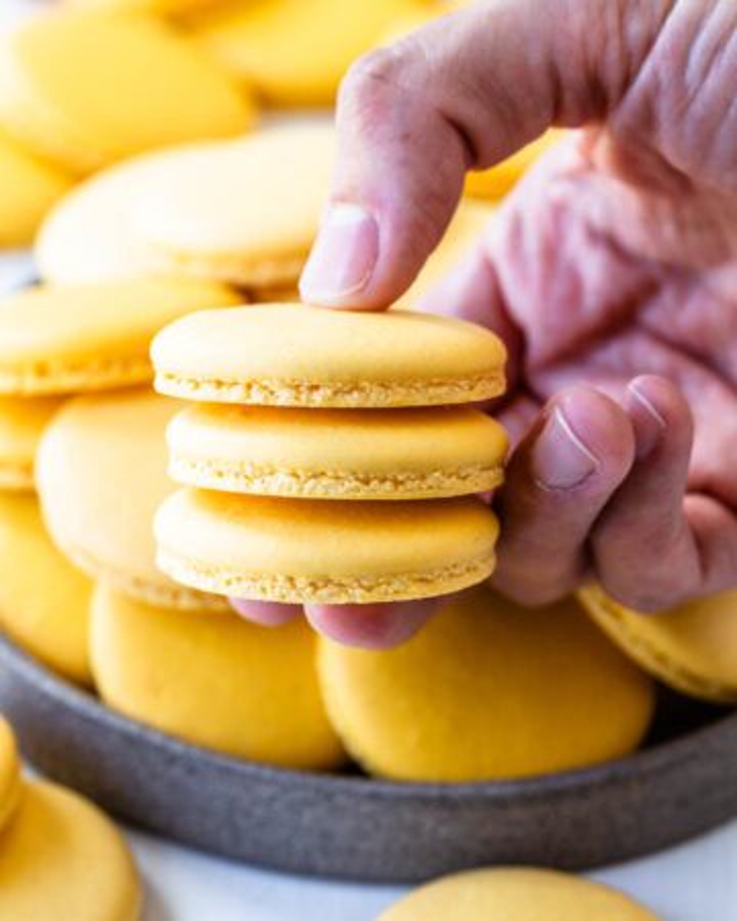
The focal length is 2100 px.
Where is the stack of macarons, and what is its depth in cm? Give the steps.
Location: (328, 455)
Edge pixels: (172, 447), (504, 459)
Span in the image = √((504 − 172)² + (459 − 447)²) = 332 px
Real span ≈ 4.3 cm
Depth = focal length × real span ÷ span in the image = 2100 × 4.3 ÷ 332 = 27.2 cm
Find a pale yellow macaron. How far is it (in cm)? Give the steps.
Location: (328, 359)
Edge pixels: (152, 355), (504, 359)
Span in the image = √((504 − 152)² + (359 − 355)²) = 352 px
Real span ≈ 4.6 cm
Depth = focal length × real span ÷ span in the image = 2100 × 4.6 ÷ 352 = 27.4 cm
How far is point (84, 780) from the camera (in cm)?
34.9
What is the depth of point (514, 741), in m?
0.341
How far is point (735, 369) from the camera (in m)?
0.372
